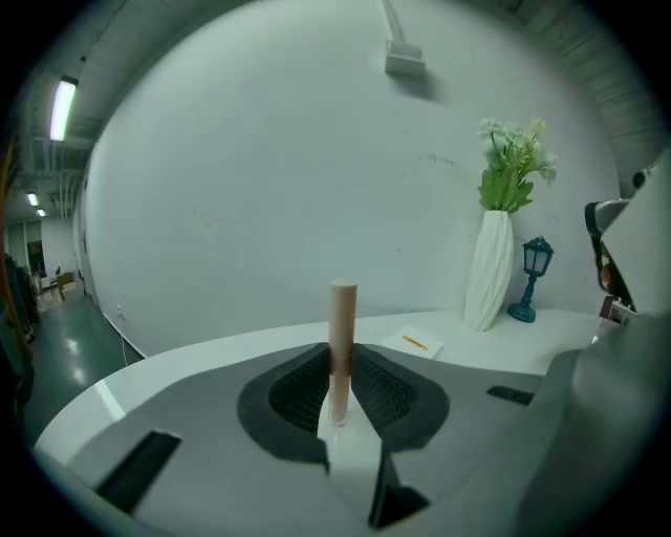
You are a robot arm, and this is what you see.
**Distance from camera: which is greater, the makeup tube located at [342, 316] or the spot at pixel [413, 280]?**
the spot at pixel [413, 280]

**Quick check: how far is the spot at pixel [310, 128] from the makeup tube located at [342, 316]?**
around 35.7 centimetres

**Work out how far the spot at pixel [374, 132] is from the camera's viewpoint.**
around 25.1 centimetres

